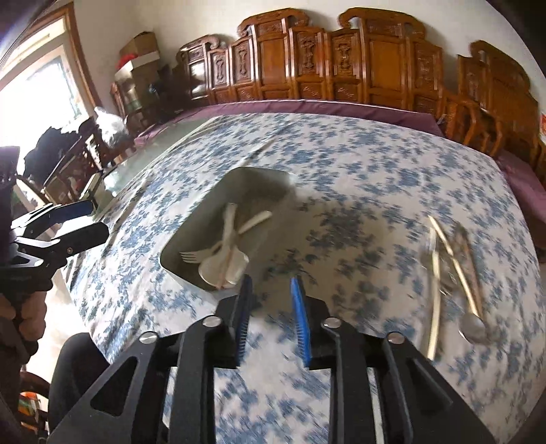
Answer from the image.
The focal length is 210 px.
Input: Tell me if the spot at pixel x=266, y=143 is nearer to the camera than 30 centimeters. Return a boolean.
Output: False
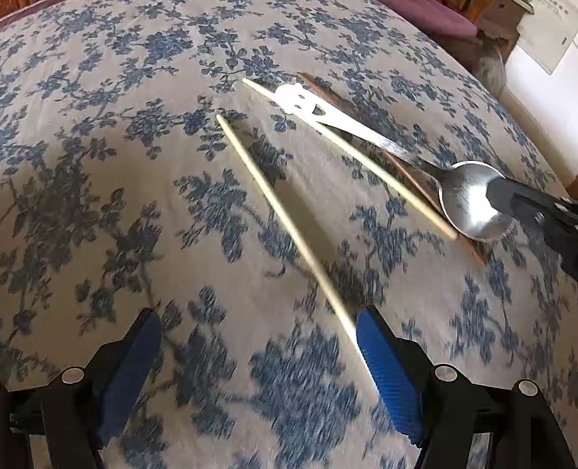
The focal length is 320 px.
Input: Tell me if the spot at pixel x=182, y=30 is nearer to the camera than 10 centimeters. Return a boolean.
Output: False
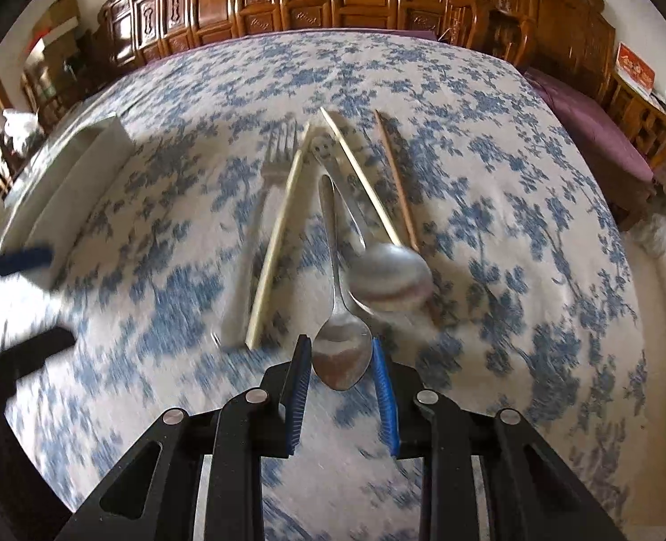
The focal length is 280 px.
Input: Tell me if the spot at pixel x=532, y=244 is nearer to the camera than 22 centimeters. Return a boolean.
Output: True
